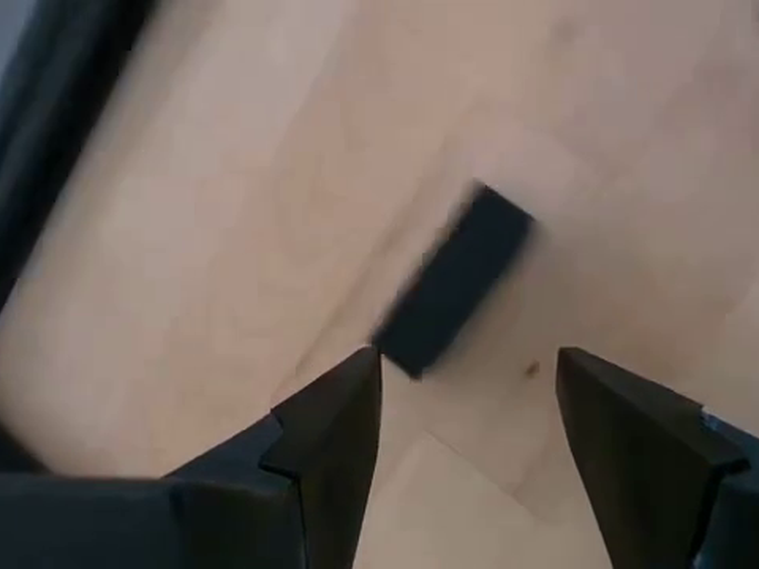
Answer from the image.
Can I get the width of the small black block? 2.0 centimetres
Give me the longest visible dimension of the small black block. 5.8 centimetres
